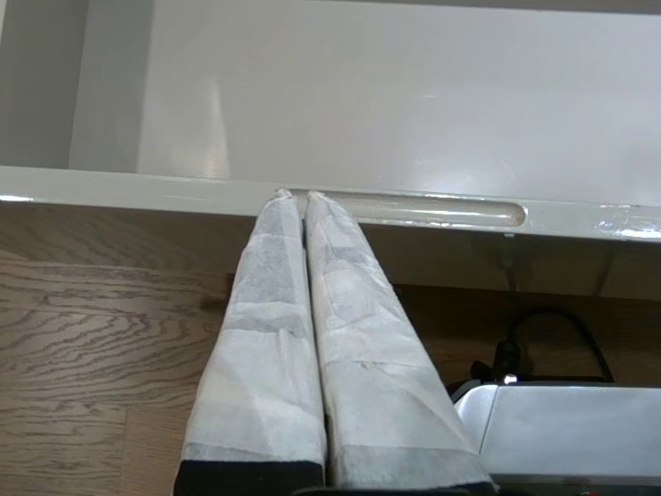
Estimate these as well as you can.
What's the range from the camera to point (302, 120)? about 52.9 centimeters
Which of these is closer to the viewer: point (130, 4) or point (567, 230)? point (567, 230)
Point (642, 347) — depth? about 93.4 centimeters
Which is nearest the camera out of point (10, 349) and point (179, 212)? point (179, 212)
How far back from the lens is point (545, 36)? about 56.6 centimeters
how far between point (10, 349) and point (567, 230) about 80.3 centimeters
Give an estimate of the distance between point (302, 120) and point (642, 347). about 68.4 centimeters
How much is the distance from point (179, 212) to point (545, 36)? about 42.2 centimeters
